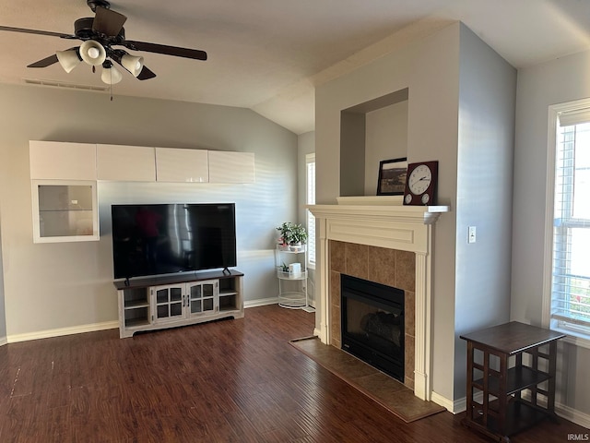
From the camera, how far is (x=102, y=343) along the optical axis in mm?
4348

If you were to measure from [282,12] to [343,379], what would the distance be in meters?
2.85

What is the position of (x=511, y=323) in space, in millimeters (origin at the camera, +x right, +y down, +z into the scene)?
(1609, 758, 3023)

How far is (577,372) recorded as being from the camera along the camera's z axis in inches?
109

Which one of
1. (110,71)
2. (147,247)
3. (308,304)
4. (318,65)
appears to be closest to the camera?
(110,71)

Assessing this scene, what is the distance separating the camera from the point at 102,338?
14.8ft

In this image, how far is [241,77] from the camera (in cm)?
413

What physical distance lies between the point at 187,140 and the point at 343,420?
379cm

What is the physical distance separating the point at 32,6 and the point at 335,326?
353cm

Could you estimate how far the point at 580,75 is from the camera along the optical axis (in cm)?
269

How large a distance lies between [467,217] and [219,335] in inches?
118

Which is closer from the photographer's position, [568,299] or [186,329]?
[568,299]

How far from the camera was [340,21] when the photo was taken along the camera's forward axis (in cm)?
283

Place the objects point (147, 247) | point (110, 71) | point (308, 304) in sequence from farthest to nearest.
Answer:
point (308, 304) > point (147, 247) > point (110, 71)

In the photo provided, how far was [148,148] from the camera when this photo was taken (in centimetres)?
470

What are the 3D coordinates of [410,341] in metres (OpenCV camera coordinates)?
(0.92, 0.94, 3.21)

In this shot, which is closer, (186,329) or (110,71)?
(110,71)

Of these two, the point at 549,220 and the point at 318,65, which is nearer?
the point at 549,220

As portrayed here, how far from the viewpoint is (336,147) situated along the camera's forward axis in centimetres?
399

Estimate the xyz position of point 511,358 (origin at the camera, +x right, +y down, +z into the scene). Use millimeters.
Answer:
(1664, 1054, 3127)

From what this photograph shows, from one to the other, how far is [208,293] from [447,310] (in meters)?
3.05

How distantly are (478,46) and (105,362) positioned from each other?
4145 mm

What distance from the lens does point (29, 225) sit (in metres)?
4.42
